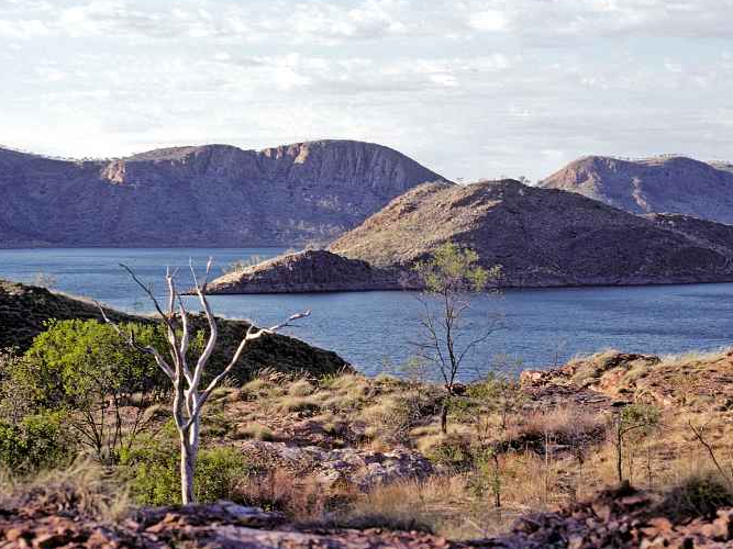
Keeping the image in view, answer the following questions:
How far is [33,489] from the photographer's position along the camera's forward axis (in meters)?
6.50

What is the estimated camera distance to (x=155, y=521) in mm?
6104

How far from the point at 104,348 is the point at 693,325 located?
68480 mm

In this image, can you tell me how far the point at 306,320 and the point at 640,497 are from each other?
65627mm

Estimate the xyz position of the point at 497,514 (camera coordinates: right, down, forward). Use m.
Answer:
(1.50, 2.76, 8.93)

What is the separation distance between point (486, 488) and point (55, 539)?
23.8 feet

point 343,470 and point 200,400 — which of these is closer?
point 200,400

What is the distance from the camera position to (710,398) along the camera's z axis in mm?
21586

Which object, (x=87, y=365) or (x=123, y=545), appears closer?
(x=123, y=545)

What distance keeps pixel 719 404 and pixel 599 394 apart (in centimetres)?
509

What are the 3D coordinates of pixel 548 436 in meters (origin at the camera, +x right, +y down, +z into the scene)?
(4.01, 3.57, 17.17)

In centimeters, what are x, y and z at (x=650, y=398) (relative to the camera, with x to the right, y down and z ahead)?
(829, 362, 2285)

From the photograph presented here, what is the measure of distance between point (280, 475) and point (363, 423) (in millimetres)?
7714

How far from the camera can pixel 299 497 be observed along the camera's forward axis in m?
12.1

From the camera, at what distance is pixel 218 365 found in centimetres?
3079

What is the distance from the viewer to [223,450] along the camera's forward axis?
1208cm

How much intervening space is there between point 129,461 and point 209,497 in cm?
130

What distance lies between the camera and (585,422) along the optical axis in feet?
60.9

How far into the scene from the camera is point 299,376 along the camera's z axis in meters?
31.2

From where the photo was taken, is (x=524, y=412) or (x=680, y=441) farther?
(x=524, y=412)

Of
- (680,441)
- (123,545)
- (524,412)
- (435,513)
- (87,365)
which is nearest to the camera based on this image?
(123,545)

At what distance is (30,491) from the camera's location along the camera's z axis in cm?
650

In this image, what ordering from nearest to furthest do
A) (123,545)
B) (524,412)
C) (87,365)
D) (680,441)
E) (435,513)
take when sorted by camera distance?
1. (123,545)
2. (435,513)
3. (87,365)
4. (680,441)
5. (524,412)
